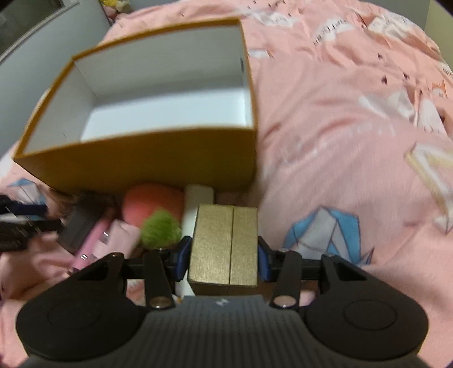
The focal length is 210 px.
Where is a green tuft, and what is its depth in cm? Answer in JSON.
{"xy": [160, 226], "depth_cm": 20.3}
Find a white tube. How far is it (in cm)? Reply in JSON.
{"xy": [198, 195], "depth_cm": 22.9}
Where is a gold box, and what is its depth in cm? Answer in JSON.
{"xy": [226, 240], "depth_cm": 12.4}
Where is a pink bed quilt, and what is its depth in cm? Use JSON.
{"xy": [354, 127], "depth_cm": 15.0}
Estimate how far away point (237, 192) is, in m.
0.249
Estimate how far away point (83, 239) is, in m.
0.220
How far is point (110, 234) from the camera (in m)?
0.175
